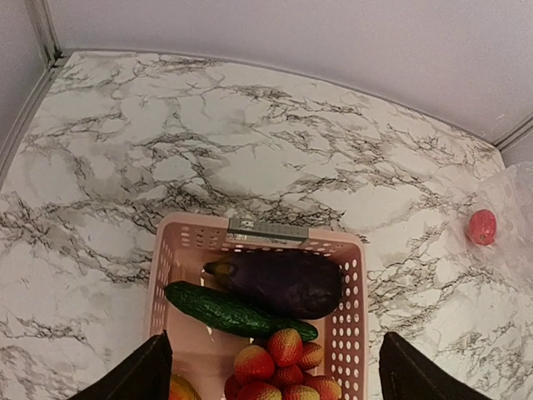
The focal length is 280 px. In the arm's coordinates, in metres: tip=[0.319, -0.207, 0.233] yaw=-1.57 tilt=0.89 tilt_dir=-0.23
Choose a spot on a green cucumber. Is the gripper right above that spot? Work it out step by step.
Green cucumber: at (226, 308)
Spot straight below the gripper: (221, 333)
Offset right in the image ≈ 0.001 m
Offset up in the image ≈ 0.026 m
Image right, in the arm's axes = (cos(yaw), sin(yaw)) = (cos(-1.57), sin(-1.57)) = (0.001, -1.000)
Image up, in the arm's axes = (-sin(yaw), cos(yaw)) = (1.000, 0.001)
Move = offset right × image right + offset up × image up = 0.001 × (0.001, -1.000) + 0.026 × (1.000, 0.001) = (0.026, -0.001) m
Target = tip + move = (0.319, -0.207) + (0.026, -0.001) = (0.345, -0.208) m
Length of the move = √(0.026² + (-0.001)²) = 0.026 m
Lined up (within 0.02 m)? 0.026 ≥ 0.02, so no
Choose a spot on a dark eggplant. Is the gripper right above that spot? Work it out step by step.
Dark eggplant: at (282, 282)
Spot straight below the gripper: (221, 333)
Offset right in the image ≈ 0.054 m
Offset up in the image ≈ 0.053 m
Image right, in the arm's axes = (cos(yaw), sin(yaw)) = (cos(-1.57), sin(-1.57)) = (0.001, -1.000)
Image up, in the arm's axes = (-sin(yaw), cos(yaw)) = (1.000, 0.001)
Move = offset right × image right + offset up × image up = 0.054 × (0.001, -1.000) + 0.053 × (1.000, 0.001) = (0.053, -0.054) m
Target = tip + move = (0.319, -0.207) + (0.053, -0.054) = (0.372, -0.261) m
Length of the move = √(0.053² + (-0.054)²) = 0.076 m
Lined up (within 0.02 m)? 0.076 ≥ 0.02, so no
